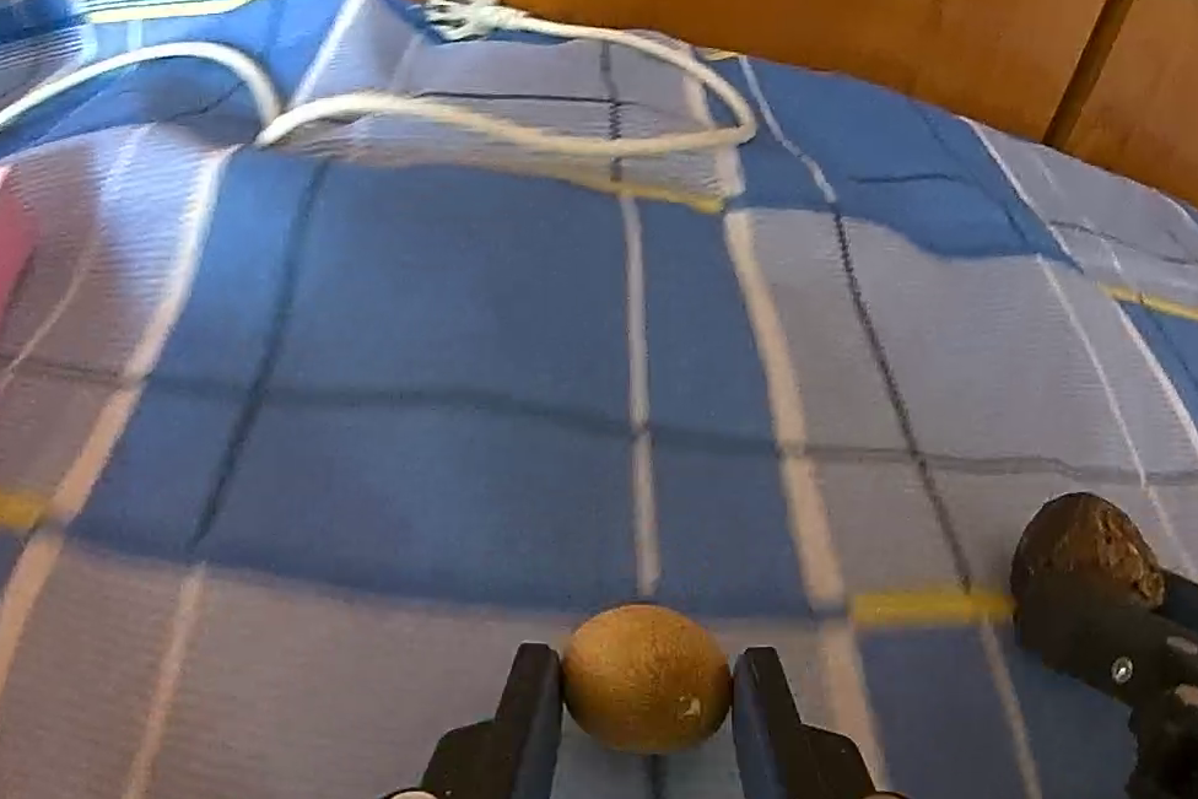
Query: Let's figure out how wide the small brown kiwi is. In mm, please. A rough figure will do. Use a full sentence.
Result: In reality, the small brown kiwi is 25 mm wide.
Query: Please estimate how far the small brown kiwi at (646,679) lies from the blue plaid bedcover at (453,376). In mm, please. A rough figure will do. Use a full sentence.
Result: distance from the small brown kiwi to the blue plaid bedcover is roughly 99 mm
